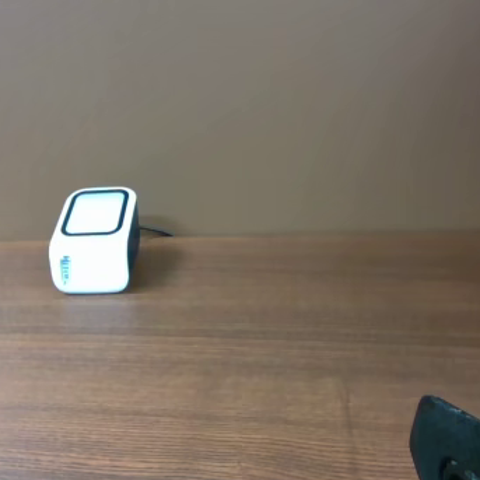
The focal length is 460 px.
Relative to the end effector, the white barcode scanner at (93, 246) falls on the left.
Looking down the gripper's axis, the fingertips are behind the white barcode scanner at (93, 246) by 38 cm.
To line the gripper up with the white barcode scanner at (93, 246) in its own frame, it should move 11 cm left and 13 cm down.
